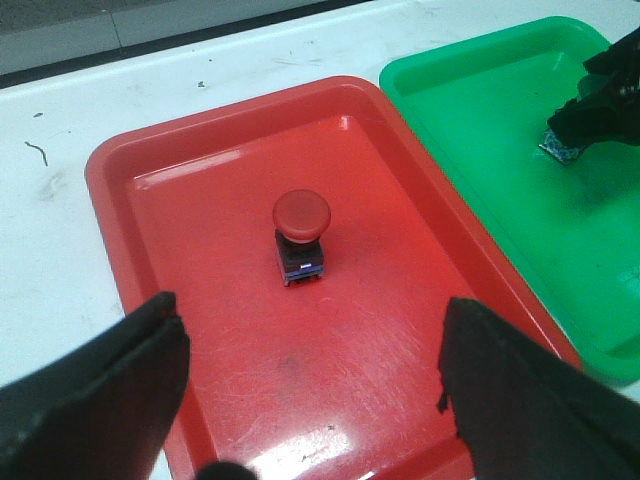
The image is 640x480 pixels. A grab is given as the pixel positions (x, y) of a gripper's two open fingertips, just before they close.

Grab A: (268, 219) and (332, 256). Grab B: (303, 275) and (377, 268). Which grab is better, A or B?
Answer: A

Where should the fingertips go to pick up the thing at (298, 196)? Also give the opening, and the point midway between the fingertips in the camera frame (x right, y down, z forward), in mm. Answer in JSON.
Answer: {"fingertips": [[258, 234], [343, 238]], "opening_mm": 60, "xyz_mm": [-14, 13, 340]}

